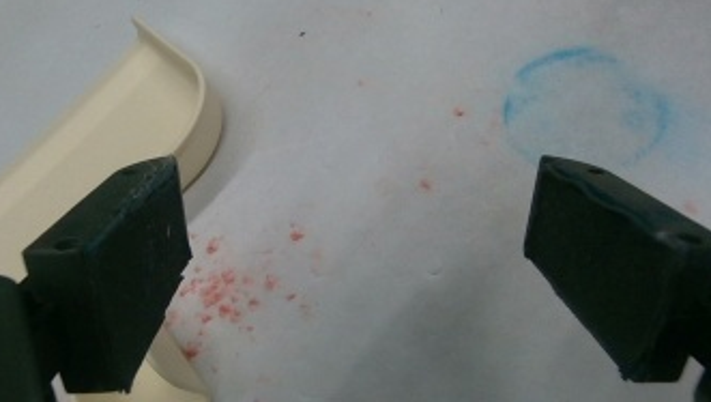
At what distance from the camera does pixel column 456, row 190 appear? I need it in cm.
I'd estimate 14.8cm.
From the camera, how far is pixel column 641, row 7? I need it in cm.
Roughly 16.1cm.
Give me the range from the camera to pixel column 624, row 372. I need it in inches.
Roughly 3.0in from the viewpoint.
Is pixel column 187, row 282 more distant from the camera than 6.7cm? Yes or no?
yes
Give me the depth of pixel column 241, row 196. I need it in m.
0.171m or so.
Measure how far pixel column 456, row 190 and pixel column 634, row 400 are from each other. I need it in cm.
roughly 7.1cm
